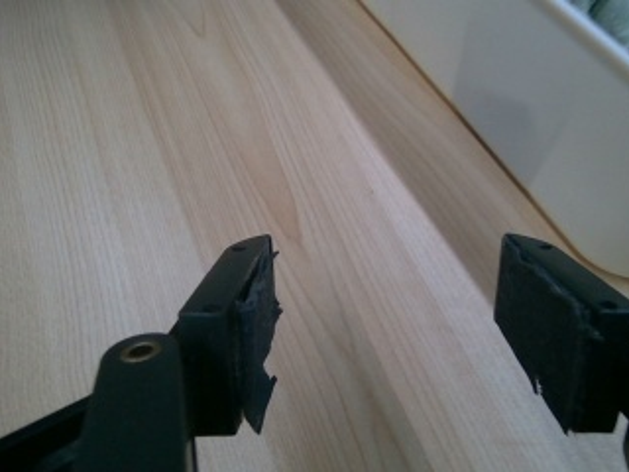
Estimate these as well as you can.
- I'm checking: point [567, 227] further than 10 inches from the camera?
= No
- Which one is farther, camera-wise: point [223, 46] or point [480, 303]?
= point [223, 46]
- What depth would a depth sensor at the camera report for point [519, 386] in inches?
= 5.7
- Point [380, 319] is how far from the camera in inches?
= 6.3
